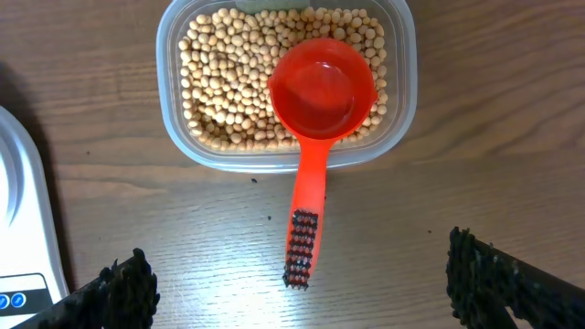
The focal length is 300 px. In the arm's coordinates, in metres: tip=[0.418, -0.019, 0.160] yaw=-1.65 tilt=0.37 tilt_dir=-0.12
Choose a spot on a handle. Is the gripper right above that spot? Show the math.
Handle: pixel (309, 184)
Going straight down, the gripper lands at: (287, 210)
Error right in the picture: about 0.013 m
Error up in the picture: about 0.017 m
Picture right, in the arm's axes = (cos(yaw), sin(yaw)) = (cos(-1.65), sin(-1.65)) = (-0.079, -0.997)
Picture up, in the arm's axes = (-sin(yaw), cos(yaw)) = (0.997, -0.079)
Move = error right * picture right + error up * picture up = 0.013 * (-0.079, -0.997) + 0.017 * (0.997, -0.079) = (0.016, -0.014) m
Target = tip + move = (0.418, -0.019) + (0.016, -0.014) = (0.434, -0.033) m
Distance to move = sqrt(0.016^2 + (-0.014)^2) = 0.021 m
Lined up (within 0.02 m)? 0.021 >= 0.02, so no
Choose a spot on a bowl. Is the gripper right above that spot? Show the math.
Bowl: pixel (350, 153)
Going straight down, the gripper lands at: (287, 210)
Error right in the picture: about 0.041 m
Error up in the picture: about 0.035 m
Picture right, in the arm's axes = (cos(yaw), sin(yaw)) = (cos(-1.65), sin(-1.65)) = (-0.079, -0.997)
Picture up, in the arm's axes = (-sin(yaw), cos(yaw)) = (0.997, -0.079)
Move = error right * picture right + error up * picture up = 0.041 * (-0.079, -0.997) + 0.035 * (0.997, -0.079) = (0.032, -0.044) m
Target = tip + move = (0.418, -0.019) + (0.032, -0.044) = (0.450, -0.063) m
Distance to move = sqrt(0.032^2 + (-0.044)^2) = 0.054 m
Lined up (within 0.02 m)? 0.054 >= 0.02, so no
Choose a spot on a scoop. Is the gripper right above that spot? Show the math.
Scoop: pixel (324, 96)
Going straight down, the gripper lands at: (287, 210)
Error right in the picture: about 0.023 m
Error up in the picture: about 0.073 m
Picture right, in the arm's axes = (cos(yaw), sin(yaw)) = (cos(-1.65), sin(-1.65)) = (-0.079, -0.997)
Picture up, in the arm's axes = (-sin(yaw), cos(yaw)) = (0.997, -0.079)
Move = error right * picture right + error up * picture up = 0.023 * (-0.079, -0.997) + 0.073 * (0.997, -0.079) = (0.071, -0.029) m
Target = tip + move = (0.418, -0.019) + (0.071, -0.029) = (0.489, -0.048) m
Distance to move = sqrt(0.071^2 + (-0.029)^2) = 0.077 m
Lined up (within 0.02 m)? 0.077 >= 0.02, so no
